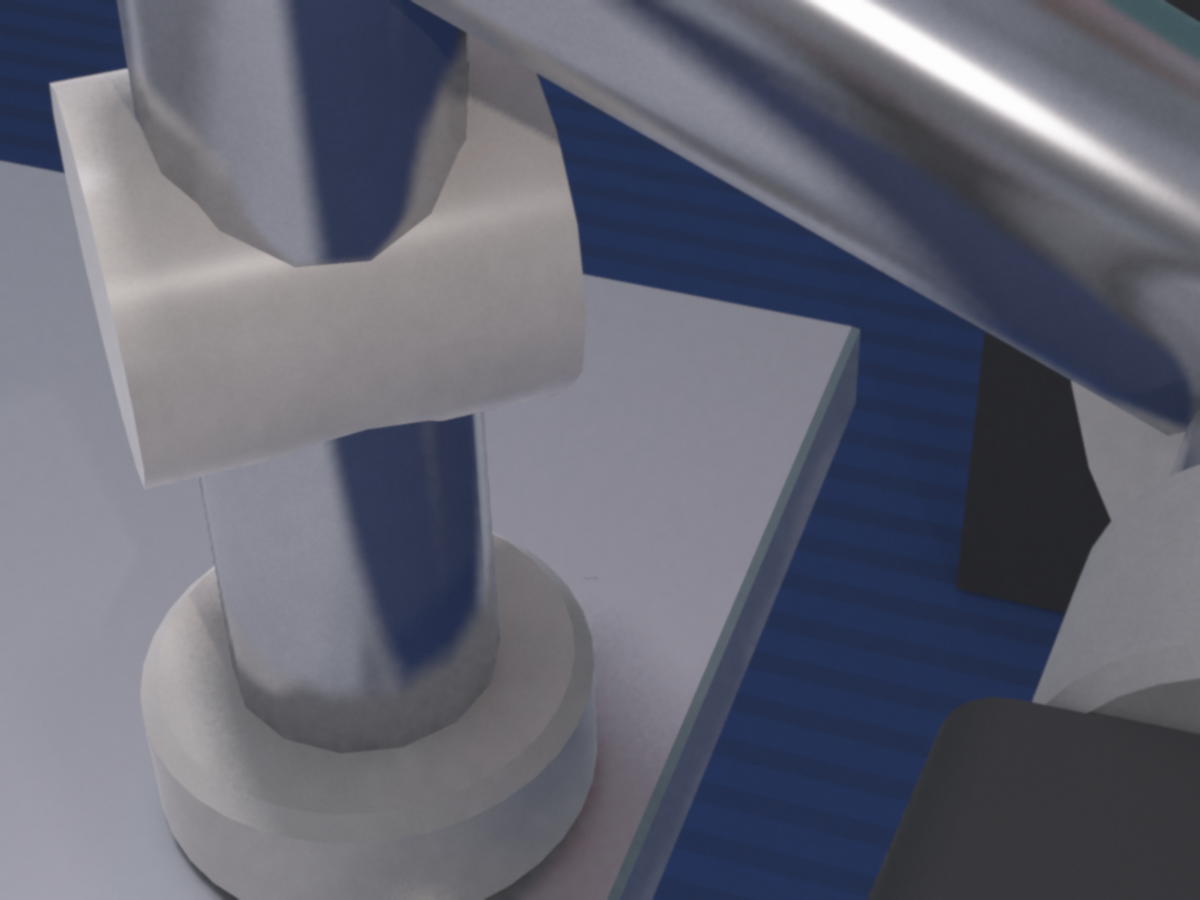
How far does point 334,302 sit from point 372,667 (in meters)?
0.095

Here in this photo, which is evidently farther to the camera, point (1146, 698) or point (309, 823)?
point (309, 823)

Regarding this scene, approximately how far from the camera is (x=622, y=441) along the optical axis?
596 millimetres

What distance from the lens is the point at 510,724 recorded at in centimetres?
47.8

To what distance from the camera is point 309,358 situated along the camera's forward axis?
1.290 ft

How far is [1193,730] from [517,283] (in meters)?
0.161

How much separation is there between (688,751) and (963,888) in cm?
27.1

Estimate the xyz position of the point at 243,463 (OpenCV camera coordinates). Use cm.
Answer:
(-6.3, 0.2, 41.8)

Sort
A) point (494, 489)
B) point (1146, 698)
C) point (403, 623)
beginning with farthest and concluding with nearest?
point (494, 489) > point (403, 623) > point (1146, 698)

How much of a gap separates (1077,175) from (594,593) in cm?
24.7

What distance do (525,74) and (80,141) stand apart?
7.5cm

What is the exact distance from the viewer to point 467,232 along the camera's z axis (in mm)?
393

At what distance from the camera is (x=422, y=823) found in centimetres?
46.2

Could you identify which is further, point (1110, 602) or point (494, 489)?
point (494, 489)

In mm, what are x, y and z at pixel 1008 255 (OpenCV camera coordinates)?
(58, -28, 336)

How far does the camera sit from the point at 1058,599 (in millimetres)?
1548

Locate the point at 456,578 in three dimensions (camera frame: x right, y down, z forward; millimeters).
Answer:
(-28, 25, 456)

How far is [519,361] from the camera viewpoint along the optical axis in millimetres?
410

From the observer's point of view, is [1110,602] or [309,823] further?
[309,823]

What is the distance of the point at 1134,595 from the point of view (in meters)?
0.287

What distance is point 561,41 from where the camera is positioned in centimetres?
33.0

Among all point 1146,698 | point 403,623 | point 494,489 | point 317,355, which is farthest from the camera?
point 494,489

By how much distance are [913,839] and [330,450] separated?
18.0 centimetres
